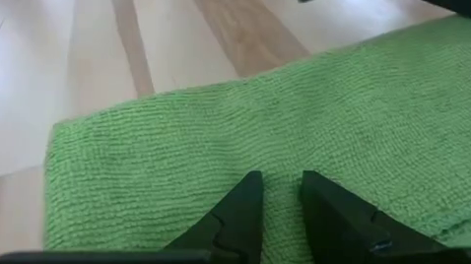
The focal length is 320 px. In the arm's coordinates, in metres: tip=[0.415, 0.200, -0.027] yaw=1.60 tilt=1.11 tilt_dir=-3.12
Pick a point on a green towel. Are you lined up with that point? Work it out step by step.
Green towel: pixel (330, 136)
Spot straight below the gripper: (281, 182)
Error right in the image ~ 0.017 m
Error up in the image ~ 0.015 m
Image right, in the arm's axes = (cos(yaw), sin(yaw)) = (cos(1.60), sin(1.60)) = (-0.029, 1.000)
Image up, in the arm's axes = (-sin(yaw), cos(yaw)) = (-1.000, -0.029)
Move = error right * image right + error up * image up = 0.017 * (-0.029, 1.000) + 0.015 * (-1.000, -0.029) = (-0.015, 0.017) m
Goal = tip + move = (0.415, 0.200) + (-0.015, 0.017) = (0.400, 0.217) m
Distance to move = sqrt((-0.015)**2 + 0.017**2) = 0.023 m
Lined up (within 0.02 m)? 0.023 >= 0.02, so no
